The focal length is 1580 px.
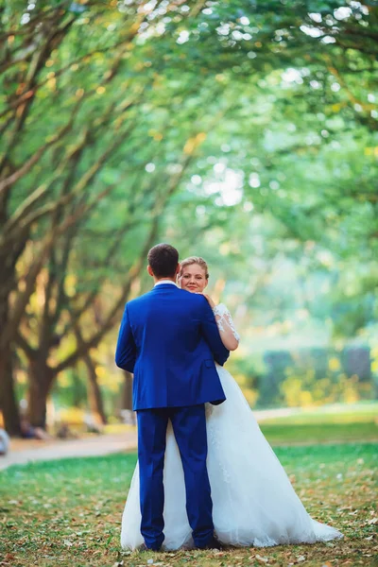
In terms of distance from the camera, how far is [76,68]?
25.5 m

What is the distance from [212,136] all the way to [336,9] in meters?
22.4

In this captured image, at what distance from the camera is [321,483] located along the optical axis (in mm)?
18120

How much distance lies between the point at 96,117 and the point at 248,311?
5063 centimetres

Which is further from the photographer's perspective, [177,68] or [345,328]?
[345,328]

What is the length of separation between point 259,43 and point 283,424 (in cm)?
2450

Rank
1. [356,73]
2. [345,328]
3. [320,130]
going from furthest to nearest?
1. [345,328]
2. [320,130]
3. [356,73]

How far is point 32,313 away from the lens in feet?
160

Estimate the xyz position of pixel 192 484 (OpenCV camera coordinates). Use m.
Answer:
(0.02, 1.31, 10.28)

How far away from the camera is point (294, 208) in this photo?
39041 mm

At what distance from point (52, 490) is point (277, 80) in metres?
14.6

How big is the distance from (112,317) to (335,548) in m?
32.5

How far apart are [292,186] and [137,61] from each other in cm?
1401

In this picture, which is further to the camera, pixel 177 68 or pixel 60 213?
pixel 60 213

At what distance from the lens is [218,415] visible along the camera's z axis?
35.3ft

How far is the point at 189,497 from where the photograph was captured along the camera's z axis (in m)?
10.3

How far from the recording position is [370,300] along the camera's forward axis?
235 ft

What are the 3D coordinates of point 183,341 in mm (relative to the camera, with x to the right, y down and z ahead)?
(-35, 389, 10560)

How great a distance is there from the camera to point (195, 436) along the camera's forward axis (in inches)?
410

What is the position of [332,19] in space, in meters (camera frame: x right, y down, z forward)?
(1.63, -3.00, 17.94)

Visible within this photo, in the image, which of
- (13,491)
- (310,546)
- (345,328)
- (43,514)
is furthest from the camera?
(345,328)

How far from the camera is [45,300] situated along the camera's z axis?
4088 centimetres

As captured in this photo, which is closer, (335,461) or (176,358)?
(176,358)
